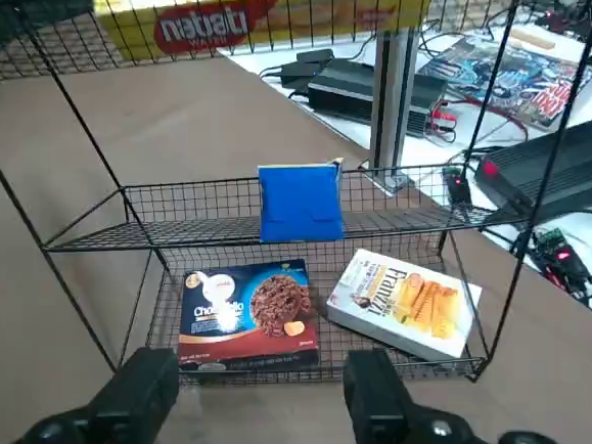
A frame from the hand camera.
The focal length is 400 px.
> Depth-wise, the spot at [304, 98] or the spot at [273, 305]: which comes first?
the spot at [273, 305]
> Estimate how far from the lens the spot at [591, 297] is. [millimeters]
about 504 mm
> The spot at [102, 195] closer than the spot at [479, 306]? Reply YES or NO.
NO
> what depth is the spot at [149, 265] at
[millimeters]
about 596 mm
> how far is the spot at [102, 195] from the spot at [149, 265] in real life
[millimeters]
about 208 mm
